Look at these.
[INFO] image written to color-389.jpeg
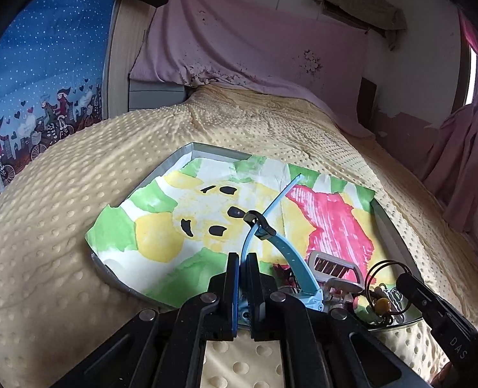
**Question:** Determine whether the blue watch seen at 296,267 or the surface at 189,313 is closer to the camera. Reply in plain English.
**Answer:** The surface at 189,313 is closer.

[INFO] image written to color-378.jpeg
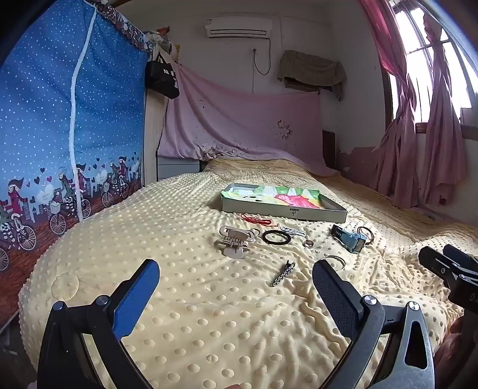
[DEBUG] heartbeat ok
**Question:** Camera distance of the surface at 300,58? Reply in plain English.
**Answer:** Roughly 1472 mm from the viewpoint.

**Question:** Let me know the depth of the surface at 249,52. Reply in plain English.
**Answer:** Somewhere near 1594 mm.

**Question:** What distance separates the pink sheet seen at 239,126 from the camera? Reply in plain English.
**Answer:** Its depth is about 1790 mm.

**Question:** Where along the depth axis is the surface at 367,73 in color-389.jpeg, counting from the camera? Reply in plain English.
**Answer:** Looks like 1187 mm.

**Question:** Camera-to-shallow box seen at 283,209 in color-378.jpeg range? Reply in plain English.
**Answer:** It's 442 mm away.

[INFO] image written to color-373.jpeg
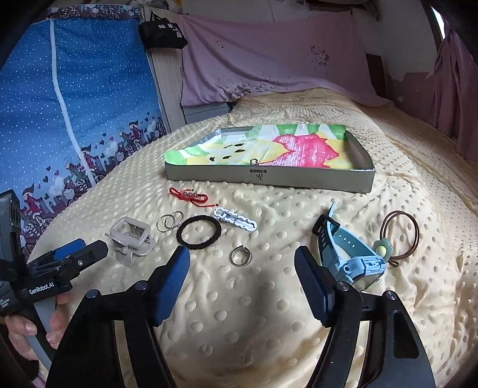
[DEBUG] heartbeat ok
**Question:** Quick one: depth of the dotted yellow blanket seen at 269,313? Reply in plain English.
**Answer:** It's about 115 mm away.

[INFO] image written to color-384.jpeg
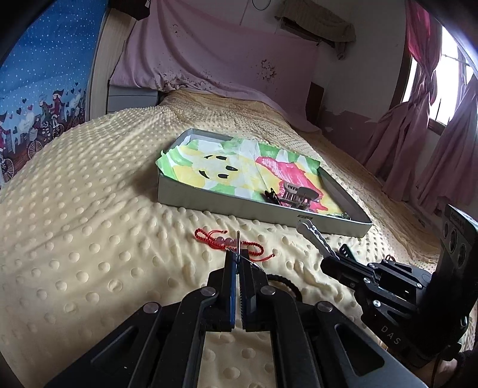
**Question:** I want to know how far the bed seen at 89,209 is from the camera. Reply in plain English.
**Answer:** About 151 mm from the camera.

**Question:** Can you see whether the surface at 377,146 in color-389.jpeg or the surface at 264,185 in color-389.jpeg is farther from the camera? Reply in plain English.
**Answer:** I think the surface at 377,146 in color-389.jpeg.

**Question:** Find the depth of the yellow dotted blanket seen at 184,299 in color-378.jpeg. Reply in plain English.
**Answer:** Maybe 194 mm.

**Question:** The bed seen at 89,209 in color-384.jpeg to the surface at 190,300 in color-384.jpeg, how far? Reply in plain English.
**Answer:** I'd say 161 mm.

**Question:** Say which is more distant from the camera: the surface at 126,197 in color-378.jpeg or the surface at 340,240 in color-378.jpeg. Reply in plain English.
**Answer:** The farther one is the surface at 126,197 in color-378.jpeg.

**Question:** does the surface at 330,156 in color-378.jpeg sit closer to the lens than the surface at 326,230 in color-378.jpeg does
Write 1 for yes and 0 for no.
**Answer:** 0

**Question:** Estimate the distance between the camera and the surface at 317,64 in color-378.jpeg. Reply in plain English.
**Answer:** About 1469 mm from the camera.

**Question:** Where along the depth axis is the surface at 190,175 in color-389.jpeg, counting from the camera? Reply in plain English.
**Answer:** That's 277 mm.

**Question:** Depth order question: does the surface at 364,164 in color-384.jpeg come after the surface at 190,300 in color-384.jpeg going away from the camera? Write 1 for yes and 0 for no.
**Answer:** 1

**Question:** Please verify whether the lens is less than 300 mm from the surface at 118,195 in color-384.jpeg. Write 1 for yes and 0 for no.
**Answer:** 1

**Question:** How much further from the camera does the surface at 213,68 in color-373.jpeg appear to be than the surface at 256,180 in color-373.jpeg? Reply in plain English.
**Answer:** Around 1030 mm deeper.

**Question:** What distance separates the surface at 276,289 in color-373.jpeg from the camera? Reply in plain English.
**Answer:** Depth: 129 mm.

